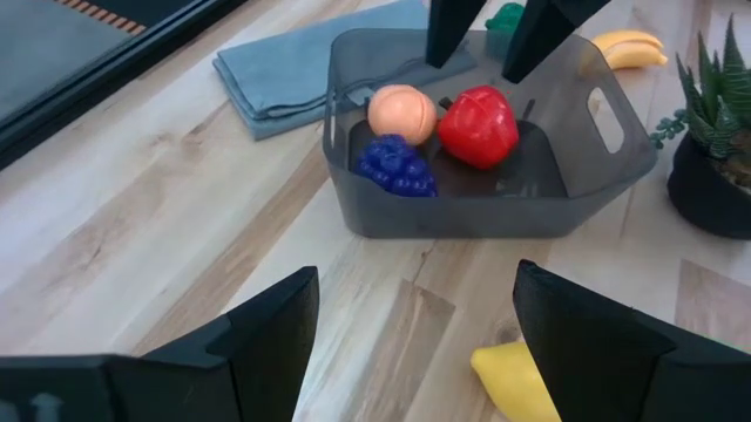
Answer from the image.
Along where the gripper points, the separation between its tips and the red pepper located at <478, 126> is 184mm.
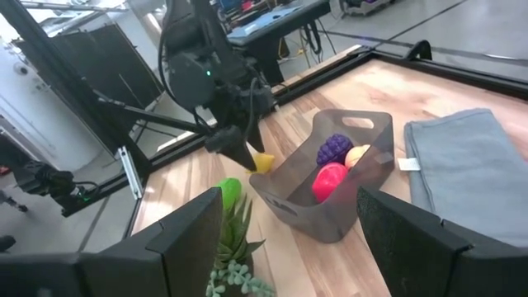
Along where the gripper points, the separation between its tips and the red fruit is 234mm.
